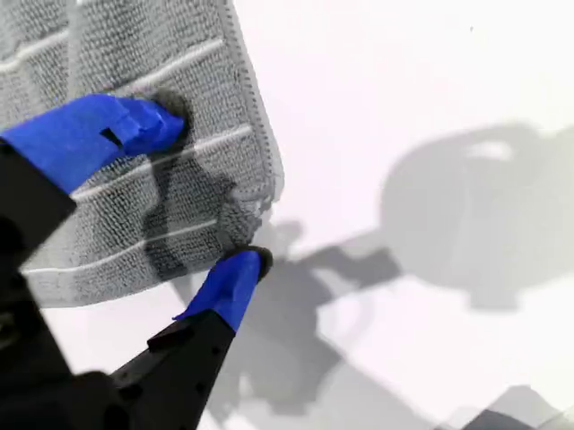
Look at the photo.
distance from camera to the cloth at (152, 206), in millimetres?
about 156 mm
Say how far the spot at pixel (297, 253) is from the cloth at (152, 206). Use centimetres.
about 5.8 cm
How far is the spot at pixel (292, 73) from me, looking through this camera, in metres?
about 0.129 m
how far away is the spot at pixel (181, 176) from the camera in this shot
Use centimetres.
about 14.7 cm
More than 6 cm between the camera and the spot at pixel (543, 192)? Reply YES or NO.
YES
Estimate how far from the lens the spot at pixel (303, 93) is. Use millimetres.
about 131 mm
